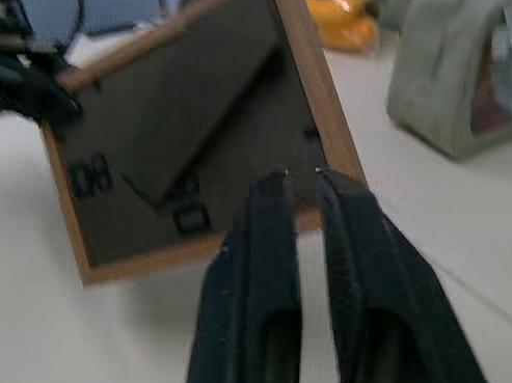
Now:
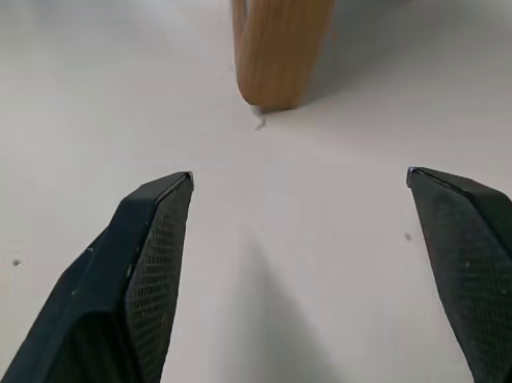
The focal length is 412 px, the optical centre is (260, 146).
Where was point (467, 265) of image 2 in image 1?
on the gripper
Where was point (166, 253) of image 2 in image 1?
on the gripper
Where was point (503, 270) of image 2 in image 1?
on the gripper
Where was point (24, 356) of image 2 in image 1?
on the gripper
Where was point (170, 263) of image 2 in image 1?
on the gripper
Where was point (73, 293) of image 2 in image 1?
on the gripper
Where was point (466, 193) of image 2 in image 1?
on the gripper
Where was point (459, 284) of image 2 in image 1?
on the gripper
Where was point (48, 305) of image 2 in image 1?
on the gripper
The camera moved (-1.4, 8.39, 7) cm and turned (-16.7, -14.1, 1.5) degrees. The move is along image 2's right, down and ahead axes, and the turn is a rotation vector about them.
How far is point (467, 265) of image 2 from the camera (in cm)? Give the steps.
Same point in image 1: it moves with the camera, so can't triangulate
Depth ~ 7.4 cm
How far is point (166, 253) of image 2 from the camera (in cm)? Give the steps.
Same point in image 1: it moves with the camera, so can't triangulate
Depth ~ 7.8 cm
